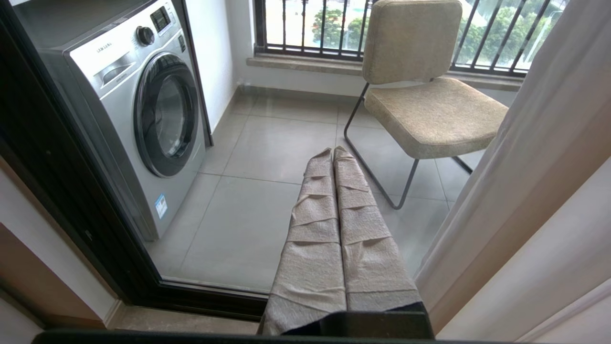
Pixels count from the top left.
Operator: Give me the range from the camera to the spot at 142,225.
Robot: 108.9 centimeters
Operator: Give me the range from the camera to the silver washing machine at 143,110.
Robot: 95.1 centimeters
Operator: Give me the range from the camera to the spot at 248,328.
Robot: 101.8 centimeters
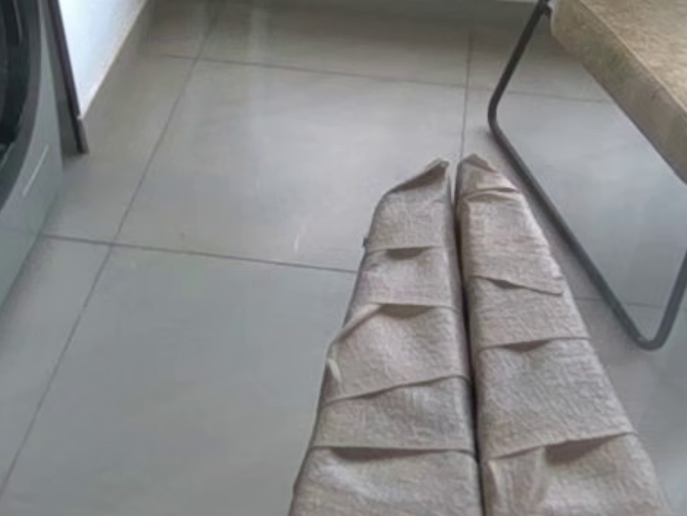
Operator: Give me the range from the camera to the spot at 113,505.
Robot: 122.4 centimeters
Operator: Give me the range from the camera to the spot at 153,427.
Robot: 130.1 centimeters
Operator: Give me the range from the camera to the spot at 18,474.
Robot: 125.3 centimeters
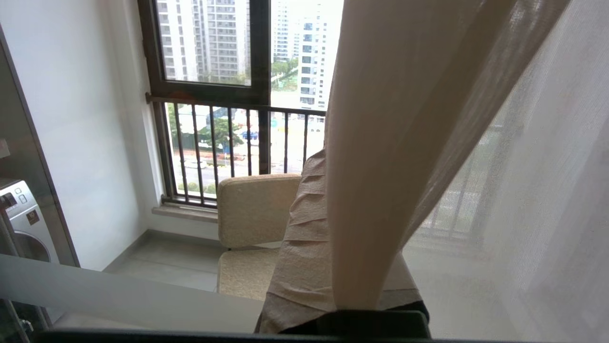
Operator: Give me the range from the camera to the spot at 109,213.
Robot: 179.3 centimeters
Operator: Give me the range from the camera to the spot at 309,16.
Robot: 156.0 centimeters
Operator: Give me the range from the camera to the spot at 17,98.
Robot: 126.9 centimeters
